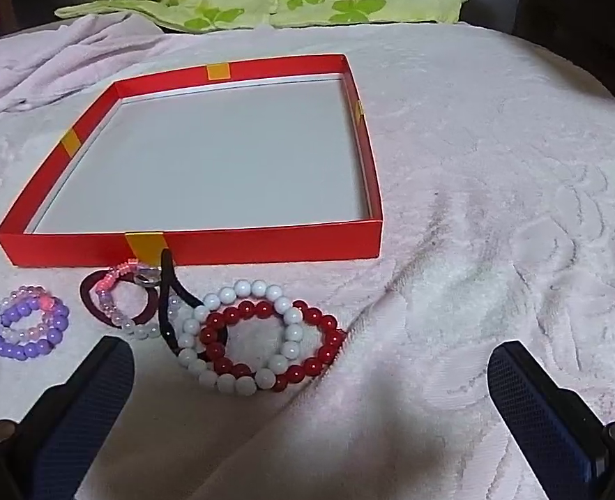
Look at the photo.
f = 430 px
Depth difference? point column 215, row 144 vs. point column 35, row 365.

14.0 cm

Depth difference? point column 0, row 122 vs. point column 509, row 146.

16.5 cm

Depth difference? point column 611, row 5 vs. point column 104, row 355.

54.7 cm

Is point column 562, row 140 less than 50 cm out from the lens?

yep

